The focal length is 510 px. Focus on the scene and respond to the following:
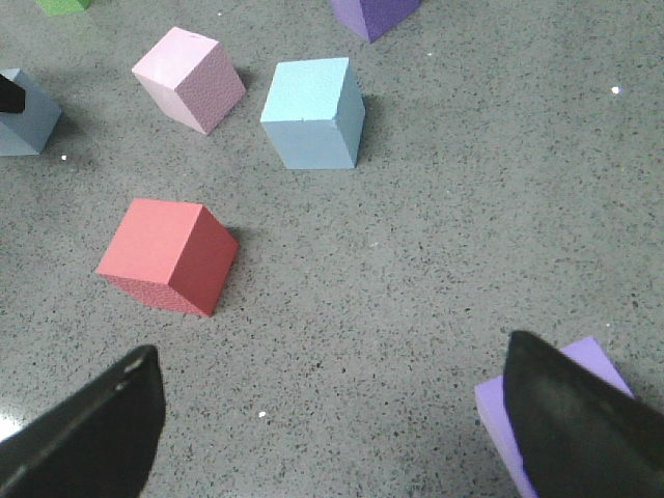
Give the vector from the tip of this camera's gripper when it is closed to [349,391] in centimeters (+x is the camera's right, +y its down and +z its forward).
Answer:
(1.0, 6.6, 20.9)

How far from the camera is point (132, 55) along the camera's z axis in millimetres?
573

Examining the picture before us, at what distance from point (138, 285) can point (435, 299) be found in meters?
0.20

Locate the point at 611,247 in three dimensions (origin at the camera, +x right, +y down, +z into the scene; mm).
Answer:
(178, 7, 324)

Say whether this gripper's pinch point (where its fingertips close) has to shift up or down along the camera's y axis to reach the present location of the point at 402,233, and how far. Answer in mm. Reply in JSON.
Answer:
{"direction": "up", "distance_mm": 34}

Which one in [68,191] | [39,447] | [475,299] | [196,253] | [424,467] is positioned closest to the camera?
[39,447]

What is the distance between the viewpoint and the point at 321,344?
34.6cm

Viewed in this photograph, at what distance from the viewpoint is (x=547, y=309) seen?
0.32m

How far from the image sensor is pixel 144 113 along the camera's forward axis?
0.52 meters

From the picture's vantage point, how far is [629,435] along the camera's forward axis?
0.240 feet

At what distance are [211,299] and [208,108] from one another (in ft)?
0.61

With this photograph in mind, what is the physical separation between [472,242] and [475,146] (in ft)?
0.27

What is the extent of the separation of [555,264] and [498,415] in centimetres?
12.9

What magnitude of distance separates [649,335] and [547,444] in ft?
0.80

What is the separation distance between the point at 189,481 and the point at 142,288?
0.13m

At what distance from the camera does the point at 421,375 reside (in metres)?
0.32

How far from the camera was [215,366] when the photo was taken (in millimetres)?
359

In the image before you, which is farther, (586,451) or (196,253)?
(196,253)

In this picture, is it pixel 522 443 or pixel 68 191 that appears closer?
pixel 522 443

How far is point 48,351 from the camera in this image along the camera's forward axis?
406 millimetres

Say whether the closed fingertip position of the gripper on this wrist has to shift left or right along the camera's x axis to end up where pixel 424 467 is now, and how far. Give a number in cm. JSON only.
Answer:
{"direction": "right", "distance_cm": 5.2}

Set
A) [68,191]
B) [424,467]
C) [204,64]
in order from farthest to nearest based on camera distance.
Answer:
[68,191], [204,64], [424,467]

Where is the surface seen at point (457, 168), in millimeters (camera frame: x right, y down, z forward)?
(96, -51, 385)

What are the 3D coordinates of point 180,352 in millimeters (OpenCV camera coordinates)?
(-108, 84, 373)

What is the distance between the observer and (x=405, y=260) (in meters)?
0.36

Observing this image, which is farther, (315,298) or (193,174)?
(193,174)

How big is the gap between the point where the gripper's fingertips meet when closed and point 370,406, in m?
0.21
